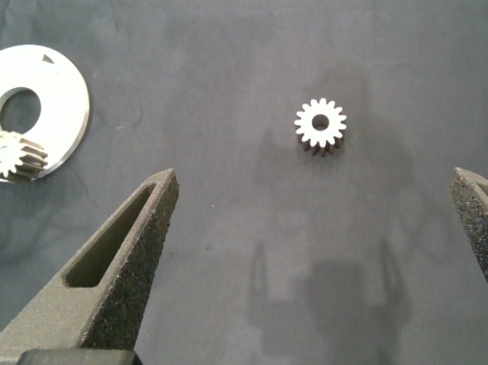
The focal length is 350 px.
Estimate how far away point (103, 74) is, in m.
0.345
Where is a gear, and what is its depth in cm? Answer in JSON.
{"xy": [321, 125], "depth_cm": 30.4}
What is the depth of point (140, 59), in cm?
34.3
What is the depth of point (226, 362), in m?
0.289
